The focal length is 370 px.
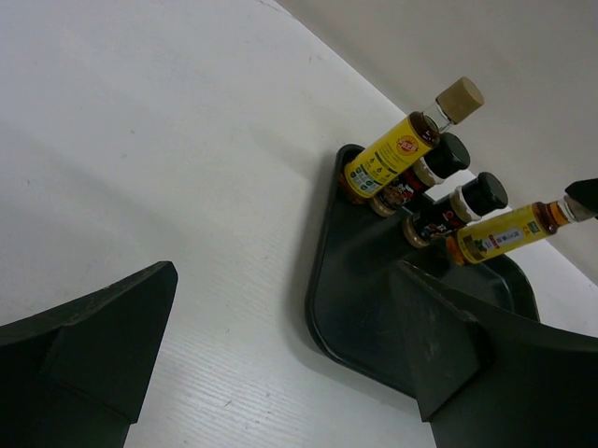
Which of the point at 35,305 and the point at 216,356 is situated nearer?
the point at 35,305

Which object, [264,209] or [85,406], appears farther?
[264,209]

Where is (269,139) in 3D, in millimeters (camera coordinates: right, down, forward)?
(-22, -88, 359)

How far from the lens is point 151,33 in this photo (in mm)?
333

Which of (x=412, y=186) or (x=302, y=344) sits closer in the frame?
(x=302, y=344)

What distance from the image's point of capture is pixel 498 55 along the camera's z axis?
0.491m

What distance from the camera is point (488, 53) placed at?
1.621 feet

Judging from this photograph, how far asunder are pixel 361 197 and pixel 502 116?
1.108ft

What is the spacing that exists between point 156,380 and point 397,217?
31.0 centimetres

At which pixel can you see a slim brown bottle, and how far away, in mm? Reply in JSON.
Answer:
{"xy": [499, 232], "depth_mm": 367}

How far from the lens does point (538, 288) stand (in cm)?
55.9

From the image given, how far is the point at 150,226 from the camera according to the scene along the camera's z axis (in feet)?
0.819

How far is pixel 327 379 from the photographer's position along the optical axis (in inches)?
10.82

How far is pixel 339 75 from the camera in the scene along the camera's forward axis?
0.500m

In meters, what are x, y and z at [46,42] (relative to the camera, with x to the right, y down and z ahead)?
(-0.182, -0.139, 0.267)

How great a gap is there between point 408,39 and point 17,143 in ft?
1.617

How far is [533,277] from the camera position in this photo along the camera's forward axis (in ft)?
1.857

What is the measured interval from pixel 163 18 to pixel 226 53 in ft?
0.222
